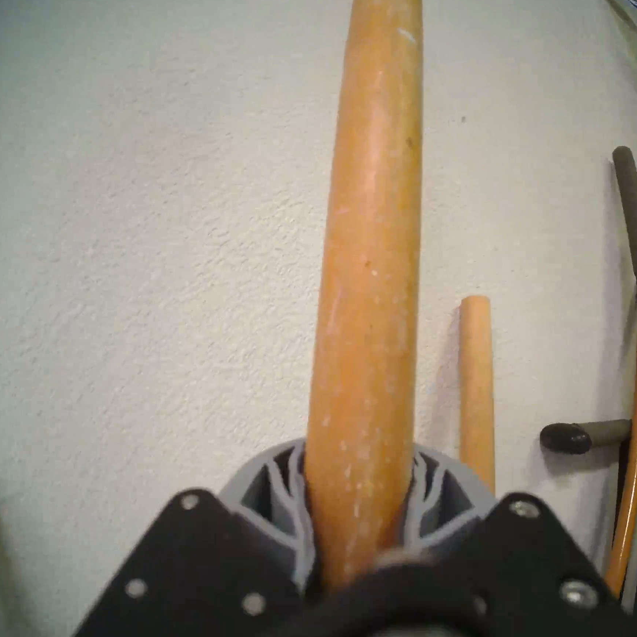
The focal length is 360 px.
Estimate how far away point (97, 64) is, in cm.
22.5
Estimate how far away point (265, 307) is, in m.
0.281
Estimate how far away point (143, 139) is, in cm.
24.4
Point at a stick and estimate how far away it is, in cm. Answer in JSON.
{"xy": [359, 442], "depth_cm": 9.4}
